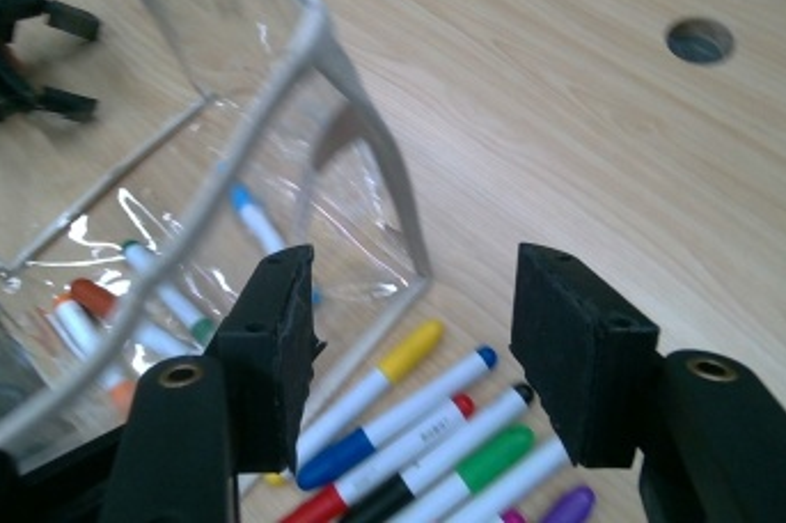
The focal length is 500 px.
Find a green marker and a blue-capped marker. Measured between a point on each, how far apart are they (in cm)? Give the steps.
Green marker: at (502, 450), depth ≈ 27.2 cm
Blue-capped marker: at (358, 446), depth ≈ 28.0 cm
Gap across the image ≈ 7.9 cm
Depth gap = 28.0 - 27.2 = 0.8 cm
Distance = √(gap across the image² + depth gap²) = √(7.9² + 0.8²) = 7.9 cm
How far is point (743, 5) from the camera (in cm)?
39.5
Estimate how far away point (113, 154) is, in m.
0.400
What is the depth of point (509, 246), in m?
0.334
